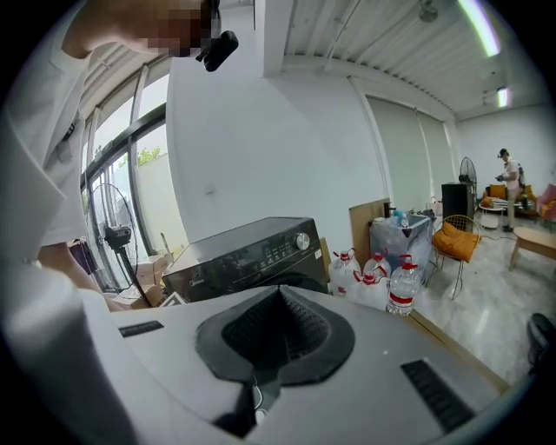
> I want the one farther from the camera, the machine near (252, 251) or pixel (307, 179). Tell me briefly.
That's pixel (307, 179).
> Estimate the distance between the camera and pixel (323, 234). I need it in inches. A rough figure will do. Tell me briefly.
Roughly 53 in from the viewpoint.
> what is distance of pixel (288, 186) to the camera
I need it in inches. A rough figure will do. Tell me briefly.
Around 49 in.
> If I drew a straight line from the machine near (252, 251) to pixel (389, 276), how long would it be in inches? A rough figure will do. Tell me briefly.
Roughly 49 in.
